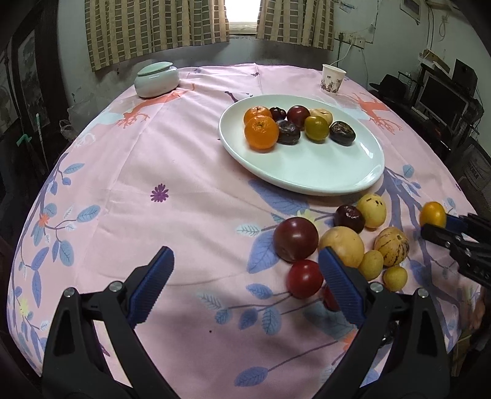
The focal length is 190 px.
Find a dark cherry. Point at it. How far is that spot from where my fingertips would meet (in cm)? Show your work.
Where the fingertips would meet: pixel (245, 244), depth ≈ 13.1 cm
Dark cherry: pixel (295, 237), depth ≈ 14.3 cm
Forward = object depth - fingertip depth = 14.3 - 13.1 = 1.2 cm
Right of the fingertips ≈ 4.0 cm
Down from the fingertips ≈ -0.1 cm
Distance = √(forward² + right² + down²) = √(1.2² + 4.0² + (-0.1)²) = 4.2 cm
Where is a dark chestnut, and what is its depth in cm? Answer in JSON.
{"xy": [288, 136], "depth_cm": 25.6}
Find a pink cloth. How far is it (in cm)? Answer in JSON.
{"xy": [149, 178], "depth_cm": 22.7}
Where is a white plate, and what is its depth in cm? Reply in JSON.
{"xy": [328, 168], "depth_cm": 23.9}
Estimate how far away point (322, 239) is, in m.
0.155
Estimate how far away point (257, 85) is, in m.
0.461
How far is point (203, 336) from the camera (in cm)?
11.7
